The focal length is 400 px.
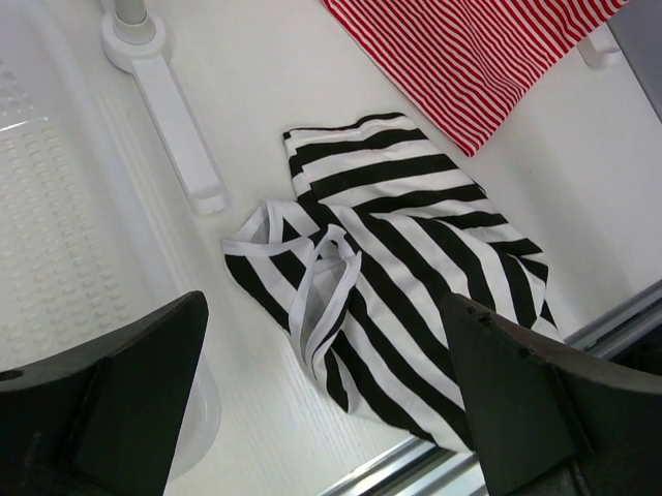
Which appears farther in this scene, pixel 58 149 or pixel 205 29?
pixel 205 29

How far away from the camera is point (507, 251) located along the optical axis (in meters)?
0.405

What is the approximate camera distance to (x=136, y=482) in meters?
0.095

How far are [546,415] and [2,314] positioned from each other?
15.29 inches

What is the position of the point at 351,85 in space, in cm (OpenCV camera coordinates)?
(2.0, -18.3, 44.1)

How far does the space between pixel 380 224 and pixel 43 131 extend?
31.3 cm

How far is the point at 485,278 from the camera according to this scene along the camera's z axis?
377 millimetres

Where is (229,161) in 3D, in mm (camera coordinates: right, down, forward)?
(-100, -88, 391)

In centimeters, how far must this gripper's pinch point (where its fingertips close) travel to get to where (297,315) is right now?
20.5

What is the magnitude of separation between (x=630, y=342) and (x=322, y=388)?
14.37 inches

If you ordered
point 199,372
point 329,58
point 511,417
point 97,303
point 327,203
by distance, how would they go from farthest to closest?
1. point 329,58
2. point 327,203
3. point 97,303
4. point 199,372
5. point 511,417

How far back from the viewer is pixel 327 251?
1.206 ft

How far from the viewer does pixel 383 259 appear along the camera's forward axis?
38.1 centimetres

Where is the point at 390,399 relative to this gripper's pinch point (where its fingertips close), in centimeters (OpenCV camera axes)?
(5.1, 10.5, 18.8)

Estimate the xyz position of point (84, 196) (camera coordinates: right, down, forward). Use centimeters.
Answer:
(-21.8, -4.8, 35.1)

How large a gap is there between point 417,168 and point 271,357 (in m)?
0.236

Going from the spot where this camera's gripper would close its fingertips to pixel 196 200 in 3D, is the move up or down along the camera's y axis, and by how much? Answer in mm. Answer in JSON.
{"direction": "up", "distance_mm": 64}

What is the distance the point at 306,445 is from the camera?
0.359 metres

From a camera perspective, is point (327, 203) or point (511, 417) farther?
point (327, 203)

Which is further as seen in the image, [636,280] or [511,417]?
[636,280]

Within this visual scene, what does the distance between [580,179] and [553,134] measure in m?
0.064

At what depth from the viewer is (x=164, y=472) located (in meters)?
0.112

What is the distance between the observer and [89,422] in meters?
0.077

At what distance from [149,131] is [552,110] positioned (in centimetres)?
47.4

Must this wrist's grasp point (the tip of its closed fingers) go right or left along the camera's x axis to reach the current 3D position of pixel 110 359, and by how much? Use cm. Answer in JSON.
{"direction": "left", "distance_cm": 4.5}

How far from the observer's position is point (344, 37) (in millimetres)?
451

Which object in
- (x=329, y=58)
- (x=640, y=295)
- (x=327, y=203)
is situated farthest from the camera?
(x=640, y=295)
